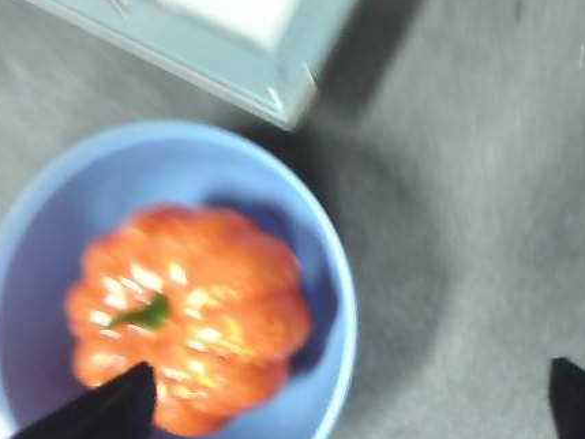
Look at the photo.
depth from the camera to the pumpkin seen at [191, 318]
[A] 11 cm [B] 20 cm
B
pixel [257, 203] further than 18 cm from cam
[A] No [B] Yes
B
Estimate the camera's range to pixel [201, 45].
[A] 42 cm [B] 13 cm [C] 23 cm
C
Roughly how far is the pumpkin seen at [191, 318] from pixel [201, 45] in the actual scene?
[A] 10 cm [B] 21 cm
A
